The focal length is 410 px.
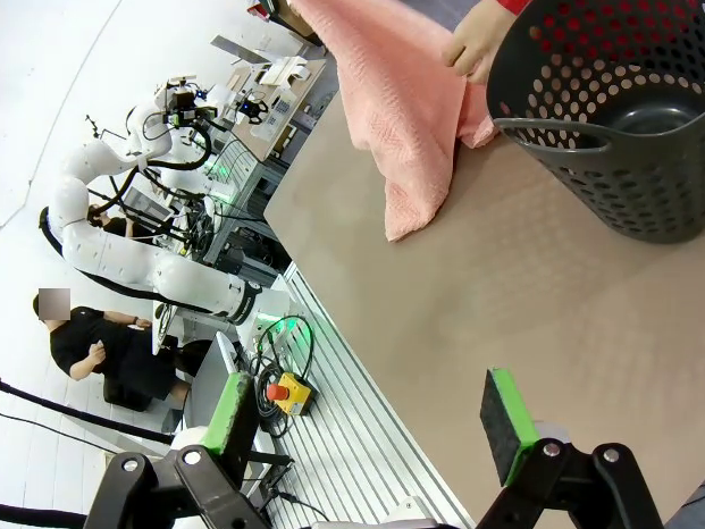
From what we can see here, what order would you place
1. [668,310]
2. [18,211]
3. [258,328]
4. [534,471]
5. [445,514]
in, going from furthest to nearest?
[18,211] → [258,328] → [445,514] → [668,310] → [534,471]

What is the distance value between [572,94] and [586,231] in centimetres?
16.1

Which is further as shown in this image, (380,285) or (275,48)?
(275,48)

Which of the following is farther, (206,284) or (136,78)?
(136,78)

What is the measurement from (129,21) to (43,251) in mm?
2088

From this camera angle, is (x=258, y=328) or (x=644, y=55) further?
(x=258, y=328)

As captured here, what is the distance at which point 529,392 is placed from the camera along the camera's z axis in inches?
16.26

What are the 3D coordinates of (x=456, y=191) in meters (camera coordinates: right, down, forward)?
(0.163, -0.115, 0.623)

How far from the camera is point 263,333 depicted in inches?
46.45

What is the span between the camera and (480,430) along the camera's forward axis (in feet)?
1.442

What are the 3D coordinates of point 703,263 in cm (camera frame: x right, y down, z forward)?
(35.1, -0.2, 30.3)

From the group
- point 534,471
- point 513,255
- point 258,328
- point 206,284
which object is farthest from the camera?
point 258,328

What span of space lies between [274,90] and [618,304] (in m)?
1.916

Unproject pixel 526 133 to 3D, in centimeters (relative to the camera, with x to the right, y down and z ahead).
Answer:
(15.4, -11.7, 32.9)

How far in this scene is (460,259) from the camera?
0.569 meters

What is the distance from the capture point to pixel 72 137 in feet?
9.480

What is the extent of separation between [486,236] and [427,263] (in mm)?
106

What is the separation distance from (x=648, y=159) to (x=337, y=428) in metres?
0.783

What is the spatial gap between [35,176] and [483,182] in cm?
391.1

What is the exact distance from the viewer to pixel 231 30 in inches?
117.58

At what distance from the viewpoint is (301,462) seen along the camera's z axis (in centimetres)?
88.5

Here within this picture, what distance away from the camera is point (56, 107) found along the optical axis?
8.891 ft

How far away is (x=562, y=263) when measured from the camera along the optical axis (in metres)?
0.439
